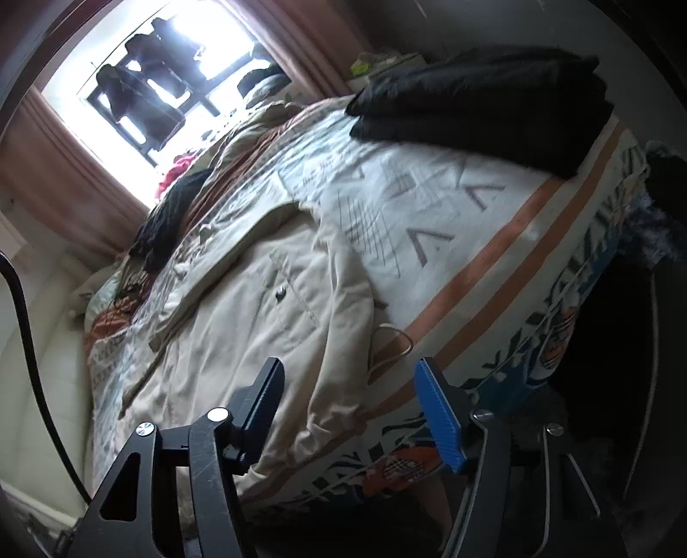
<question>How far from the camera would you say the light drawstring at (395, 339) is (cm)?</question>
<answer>About 18.9 centimetres</answer>
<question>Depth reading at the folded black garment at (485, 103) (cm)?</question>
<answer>About 17.1 centimetres</answer>
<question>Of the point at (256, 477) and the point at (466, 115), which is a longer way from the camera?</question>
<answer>The point at (466, 115)</answer>
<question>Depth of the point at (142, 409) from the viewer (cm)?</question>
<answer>About 34.5 centimetres</answer>
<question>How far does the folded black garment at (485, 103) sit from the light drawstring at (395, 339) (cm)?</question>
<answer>About 23.0 centimetres</answer>
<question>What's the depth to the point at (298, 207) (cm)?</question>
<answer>About 37.2 centimetres</answer>
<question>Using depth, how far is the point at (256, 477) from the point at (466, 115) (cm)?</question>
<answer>About 37.7 centimetres</answer>
